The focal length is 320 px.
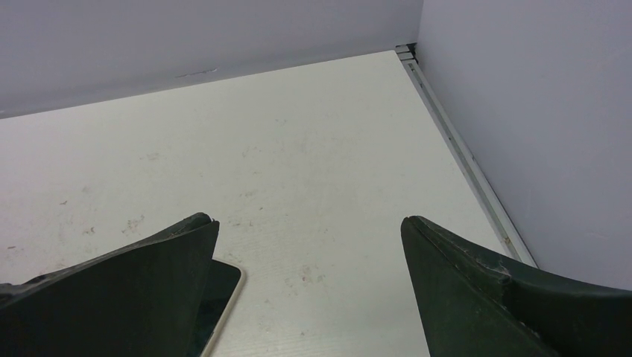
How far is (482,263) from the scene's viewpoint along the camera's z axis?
0.279ft

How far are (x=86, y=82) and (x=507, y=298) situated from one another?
35.35 inches

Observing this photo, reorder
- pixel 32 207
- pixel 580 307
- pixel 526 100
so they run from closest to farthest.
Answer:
1. pixel 580 307
2. pixel 526 100
3. pixel 32 207

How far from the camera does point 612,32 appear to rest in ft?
0.95

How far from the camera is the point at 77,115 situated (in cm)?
69.5

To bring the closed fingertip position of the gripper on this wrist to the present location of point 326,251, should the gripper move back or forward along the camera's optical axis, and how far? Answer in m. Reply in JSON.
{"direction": "forward", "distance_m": 0.288}

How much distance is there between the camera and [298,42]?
71.8cm

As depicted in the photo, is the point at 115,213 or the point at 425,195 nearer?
the point at 425,195

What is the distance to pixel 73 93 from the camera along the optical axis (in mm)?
742

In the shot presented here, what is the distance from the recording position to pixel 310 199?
1.617 ft

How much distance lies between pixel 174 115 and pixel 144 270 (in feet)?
2.09

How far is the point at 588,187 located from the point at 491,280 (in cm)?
36.4

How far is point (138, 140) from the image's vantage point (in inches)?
24.44

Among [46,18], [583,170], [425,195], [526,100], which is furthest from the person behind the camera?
[46,18]

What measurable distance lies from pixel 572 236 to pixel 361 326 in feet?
0.87

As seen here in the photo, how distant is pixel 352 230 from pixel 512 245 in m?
0.21

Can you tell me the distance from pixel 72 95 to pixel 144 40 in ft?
0.79

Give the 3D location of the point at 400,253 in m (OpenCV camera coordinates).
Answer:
(0.114, 0.099, 0.424)

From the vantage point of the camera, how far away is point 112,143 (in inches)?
24.61

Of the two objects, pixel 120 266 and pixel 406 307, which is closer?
pixel 120 266

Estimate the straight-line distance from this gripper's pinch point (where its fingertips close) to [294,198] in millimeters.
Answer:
348

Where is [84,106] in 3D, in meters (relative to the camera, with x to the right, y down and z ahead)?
(-0.510, -0.159, 0.712)

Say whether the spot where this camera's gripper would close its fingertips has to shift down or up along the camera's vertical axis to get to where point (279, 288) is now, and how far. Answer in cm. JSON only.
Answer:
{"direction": "down", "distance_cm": 12.4}

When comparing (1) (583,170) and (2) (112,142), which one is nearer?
(1) (583,170)

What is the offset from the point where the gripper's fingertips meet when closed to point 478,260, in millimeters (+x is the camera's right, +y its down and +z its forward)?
(48, 4, -62)

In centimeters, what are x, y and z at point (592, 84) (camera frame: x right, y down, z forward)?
(27.6, -9.3, 31.6)

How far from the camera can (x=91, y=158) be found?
0.60 m
